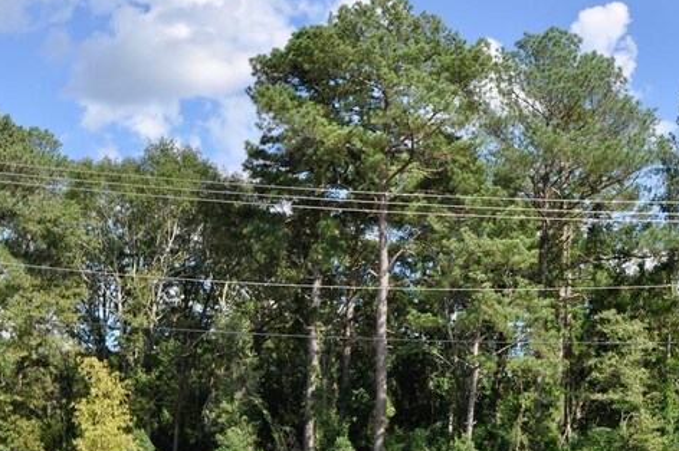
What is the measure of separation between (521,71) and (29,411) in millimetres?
34550

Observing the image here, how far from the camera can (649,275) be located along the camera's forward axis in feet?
189

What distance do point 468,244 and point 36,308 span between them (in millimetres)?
24366

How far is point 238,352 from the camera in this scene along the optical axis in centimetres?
5766

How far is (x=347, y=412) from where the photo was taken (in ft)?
203

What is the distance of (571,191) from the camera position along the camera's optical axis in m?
56.0

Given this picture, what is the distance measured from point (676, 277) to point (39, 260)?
121ft

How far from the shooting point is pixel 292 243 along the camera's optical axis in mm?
57634

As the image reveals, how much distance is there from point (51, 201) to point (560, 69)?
3013 centimetres

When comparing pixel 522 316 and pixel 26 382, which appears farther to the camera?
pixel 26 382

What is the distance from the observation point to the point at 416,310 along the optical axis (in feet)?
179

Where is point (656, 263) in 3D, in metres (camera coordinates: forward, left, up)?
(57.57, -17.77, -2.14)

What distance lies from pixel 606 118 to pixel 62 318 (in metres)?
32.2

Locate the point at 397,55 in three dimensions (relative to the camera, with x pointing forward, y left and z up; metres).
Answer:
(52.14, -2.96, 8.66)

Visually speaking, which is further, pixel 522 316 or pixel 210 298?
pixel 210 298

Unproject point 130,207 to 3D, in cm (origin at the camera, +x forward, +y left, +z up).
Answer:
(6335, 1304, 112)

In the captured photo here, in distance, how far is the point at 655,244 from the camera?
172 ft

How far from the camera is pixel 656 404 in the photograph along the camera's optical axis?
5521 cm

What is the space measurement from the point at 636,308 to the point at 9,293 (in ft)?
115

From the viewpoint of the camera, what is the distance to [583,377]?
57.9 m
